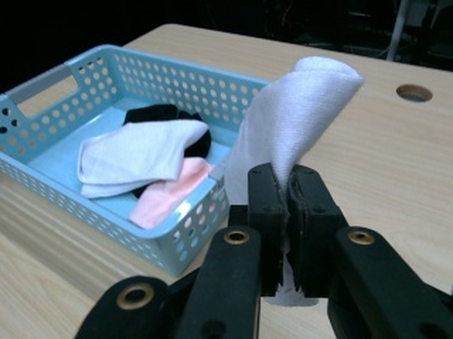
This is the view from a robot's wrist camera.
The camera is separated from the white cloth located at (130, 157) by 0.33 metres.
The span of the white cloth located at (130, 157) along its longest direction is 0.14 metres.
The estimated distance from the basket located at (126, 79) to the pink cloth located at (164, 194) is 0.23 metres.
Looking at the basket and the pink cloth located at (164, 194), the camera sits closer to the pink cloth.
